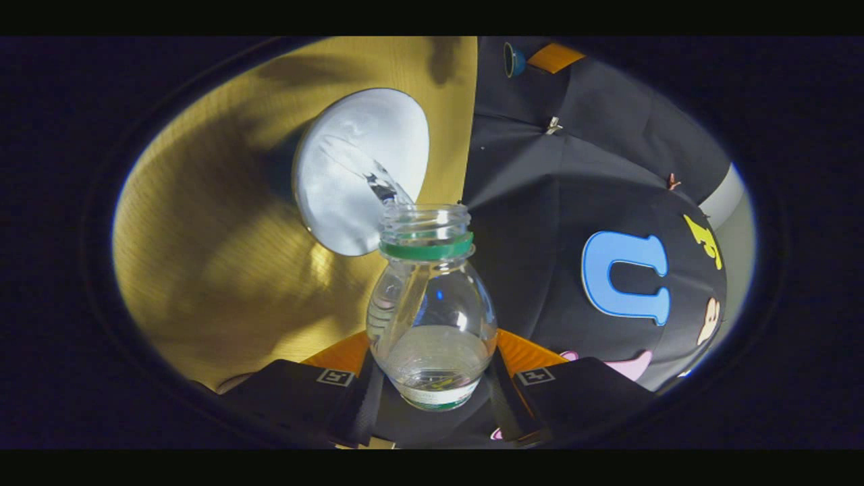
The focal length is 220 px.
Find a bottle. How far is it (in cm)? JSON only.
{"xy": [430, 318], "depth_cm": 9.0}
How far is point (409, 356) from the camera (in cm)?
9.3
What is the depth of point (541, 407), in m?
0.054
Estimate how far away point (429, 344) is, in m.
0.091
